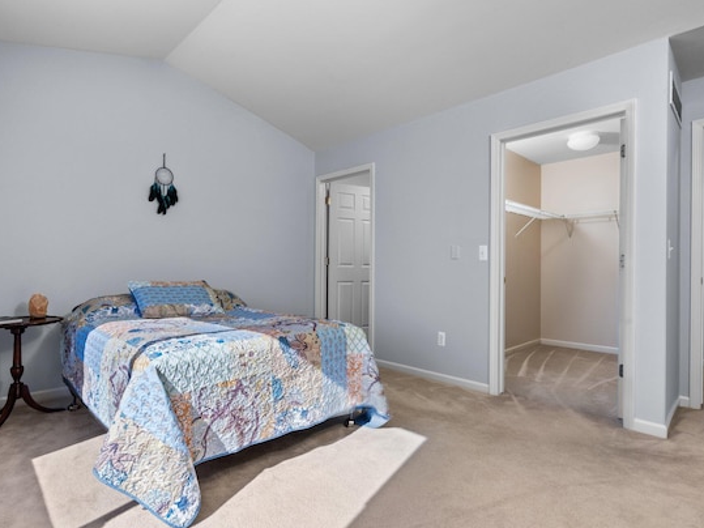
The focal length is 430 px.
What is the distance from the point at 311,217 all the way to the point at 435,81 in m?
2.00

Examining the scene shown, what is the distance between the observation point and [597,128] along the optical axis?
3803 mm

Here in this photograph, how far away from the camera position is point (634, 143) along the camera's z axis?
8.58 feet

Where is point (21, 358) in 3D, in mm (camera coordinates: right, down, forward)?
(-2271, 649, 2877)

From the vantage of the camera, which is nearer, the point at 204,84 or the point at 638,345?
the point at 638,345

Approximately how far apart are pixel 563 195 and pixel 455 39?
10.1ft

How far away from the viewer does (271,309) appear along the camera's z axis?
4419 millimetres

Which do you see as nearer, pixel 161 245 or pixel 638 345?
pixel 638 345

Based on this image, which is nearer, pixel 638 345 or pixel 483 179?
pixel 638 345

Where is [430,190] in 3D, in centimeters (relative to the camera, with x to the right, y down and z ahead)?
(67, -63, 370)

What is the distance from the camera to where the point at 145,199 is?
11.8ft

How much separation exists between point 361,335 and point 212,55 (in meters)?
2.60

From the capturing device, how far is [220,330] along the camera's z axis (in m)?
2.34

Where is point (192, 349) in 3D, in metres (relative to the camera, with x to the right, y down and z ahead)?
(-0.72, 0.38, 1.91)

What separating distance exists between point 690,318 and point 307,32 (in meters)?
3.38

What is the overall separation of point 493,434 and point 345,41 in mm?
2744

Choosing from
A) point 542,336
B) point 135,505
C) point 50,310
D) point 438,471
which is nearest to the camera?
point 135,505

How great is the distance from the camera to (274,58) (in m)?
3.36

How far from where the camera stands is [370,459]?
2.16 meters

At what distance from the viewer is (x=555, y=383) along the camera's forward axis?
359 centimetres

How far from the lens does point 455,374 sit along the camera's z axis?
3.52 m

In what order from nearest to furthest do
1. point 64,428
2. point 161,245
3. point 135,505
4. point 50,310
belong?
point 135,505
point 64,428
point 50,310
point 161,245

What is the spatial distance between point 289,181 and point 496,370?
2746 millimetres
